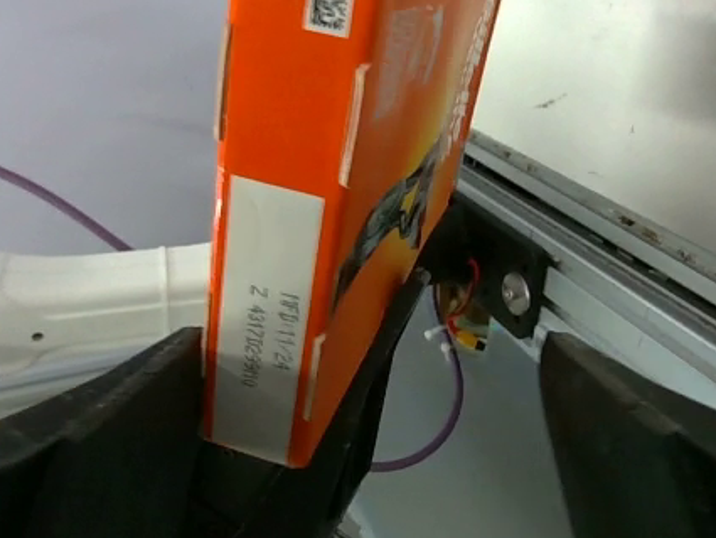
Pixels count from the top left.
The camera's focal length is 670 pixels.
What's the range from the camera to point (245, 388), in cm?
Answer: Point (245, 388) appears at a camera distance of 12.7 cm.
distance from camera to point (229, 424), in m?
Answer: The camera is separated from point (229, 424) by 0.132 m.
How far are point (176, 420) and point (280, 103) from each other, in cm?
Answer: The vector from point (176, 420) to point (280, 103) has a length of 6.4 cm.
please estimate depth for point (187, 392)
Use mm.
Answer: Point (187, 392) appears at a camera distance of 133 mm.
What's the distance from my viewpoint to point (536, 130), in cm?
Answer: Along the camera's viewing axis, point (536, 130) is 41.3 cm out.
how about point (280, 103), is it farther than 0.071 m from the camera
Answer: yes
